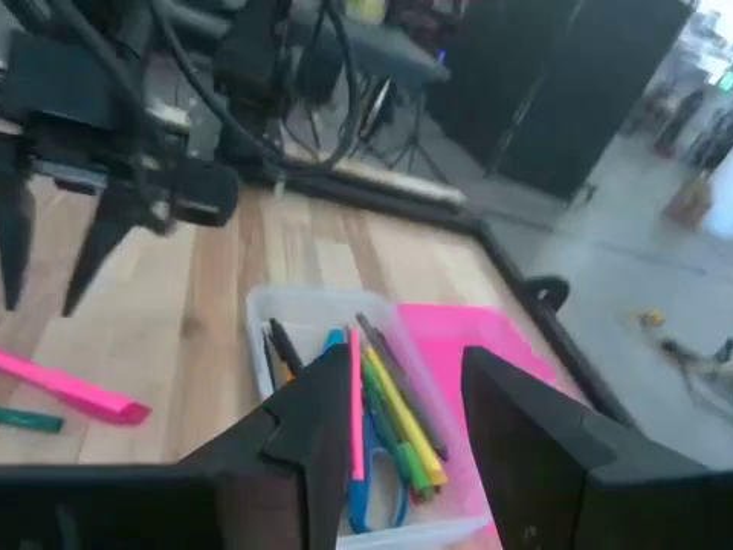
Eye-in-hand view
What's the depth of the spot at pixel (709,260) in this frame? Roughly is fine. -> approx. 15 feet
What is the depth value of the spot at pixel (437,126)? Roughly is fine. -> approx. 15 feet
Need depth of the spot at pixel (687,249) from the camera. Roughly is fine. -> approx. 15 feet
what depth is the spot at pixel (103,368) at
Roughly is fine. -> approx. 1 foot
